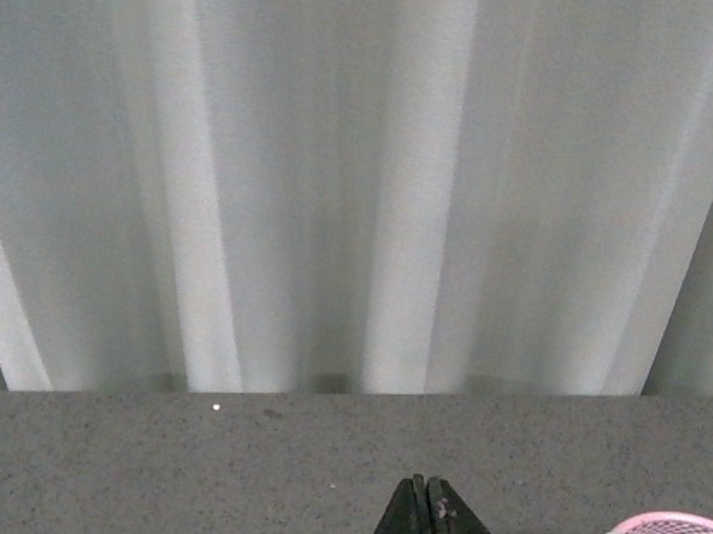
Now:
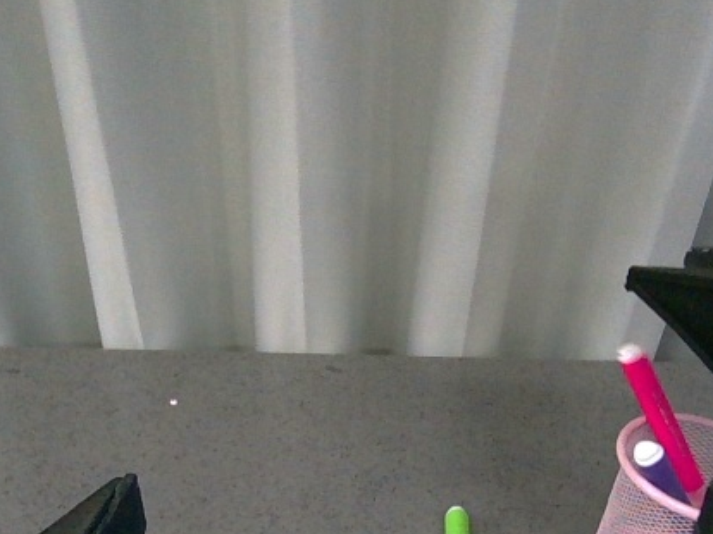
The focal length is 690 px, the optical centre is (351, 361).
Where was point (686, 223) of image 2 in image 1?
[683, 243]
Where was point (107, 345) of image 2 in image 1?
[11, 386]
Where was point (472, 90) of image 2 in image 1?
[428, 91]
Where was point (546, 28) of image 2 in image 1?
[519, 14]
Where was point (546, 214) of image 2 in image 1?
[520, 232]
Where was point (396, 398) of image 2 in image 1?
[344, 452]
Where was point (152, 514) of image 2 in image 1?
out of view
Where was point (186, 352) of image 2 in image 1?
[103, 393]
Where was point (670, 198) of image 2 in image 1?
[666, 218]
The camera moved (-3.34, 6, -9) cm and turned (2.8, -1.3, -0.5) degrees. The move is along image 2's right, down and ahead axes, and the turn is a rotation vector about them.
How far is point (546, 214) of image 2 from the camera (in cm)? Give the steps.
Same point in image 1: (520, 232)
Lens distortion: small
Corrected for the turn = (520, 232) rotated by (-2.8, 1.3, 0.5) degrees = (536, 268)
Shift in y = 268 − 214 = 54 px
Pixels from centre = 268 − 361 = -93 px
Depth = (focal length × move down − pixels from centre × move ahead) / shift = (690 × 6 − (-93) × (-9)) / 54 = (4140 − 837) / 54 = 3303 / 54 = 61.2 cm
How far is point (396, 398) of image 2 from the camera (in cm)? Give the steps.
Same point in image 1: (344, 452)
Lens distortion: small
Corrected for the turn = (344, 452) rotated by (-2.8, 1.3, 0.5) degrees = (359, 487)
Shift in y = 487 − 398 = 89 px
Pixels from centre = 487 − 361 = 126 px
Depth = (focal length × move down − pixels from centre × move ahead) / shift = (690 × 6 − 126 × (-9)) / 89 = (4140 − (-1134)) / 89 = 5274 / 89 = 59.3 cm
